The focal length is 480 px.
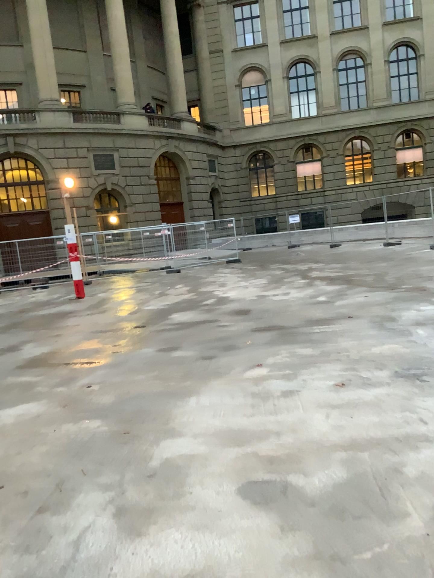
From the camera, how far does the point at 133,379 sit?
441 cm

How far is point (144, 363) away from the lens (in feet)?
16.2

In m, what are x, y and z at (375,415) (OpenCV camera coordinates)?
(1.00, 0.83, 3.02)

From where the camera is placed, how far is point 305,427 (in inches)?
117

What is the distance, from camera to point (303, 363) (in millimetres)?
4398

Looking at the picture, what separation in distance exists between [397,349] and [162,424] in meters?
2.43

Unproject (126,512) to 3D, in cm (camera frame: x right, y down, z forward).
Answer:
(-42, 108, 225)

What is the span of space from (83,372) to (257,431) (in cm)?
243

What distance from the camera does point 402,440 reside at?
2.65m

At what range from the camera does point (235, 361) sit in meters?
4.71

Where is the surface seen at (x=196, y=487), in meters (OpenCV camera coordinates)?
(-0.10, 1.02, 2.39)

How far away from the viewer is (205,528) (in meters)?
2.07

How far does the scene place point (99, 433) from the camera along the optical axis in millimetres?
3188

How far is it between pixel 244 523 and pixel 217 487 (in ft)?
1.07

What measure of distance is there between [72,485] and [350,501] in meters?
1.42

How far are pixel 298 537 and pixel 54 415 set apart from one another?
2.29 meters

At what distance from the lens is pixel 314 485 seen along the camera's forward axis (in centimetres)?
230
